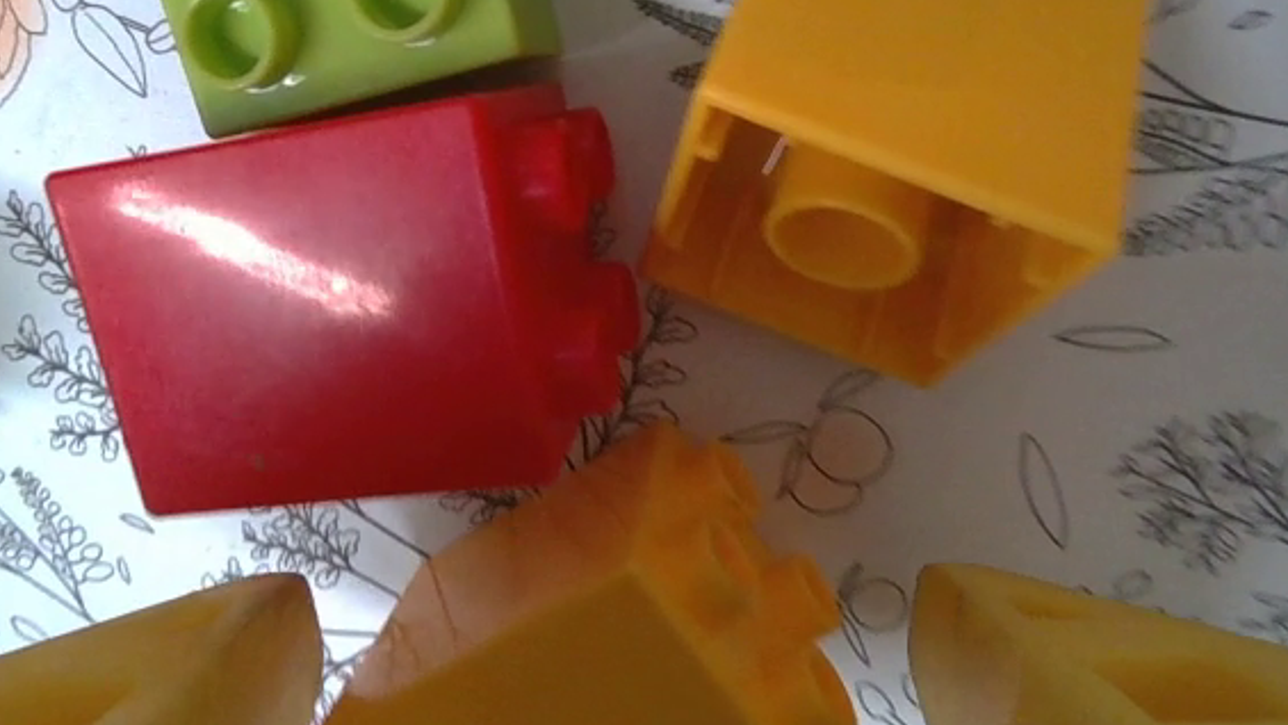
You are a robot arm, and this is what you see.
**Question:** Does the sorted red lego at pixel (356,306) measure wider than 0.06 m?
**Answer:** No

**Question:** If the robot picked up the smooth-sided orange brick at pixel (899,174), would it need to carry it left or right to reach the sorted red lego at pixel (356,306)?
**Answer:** Left

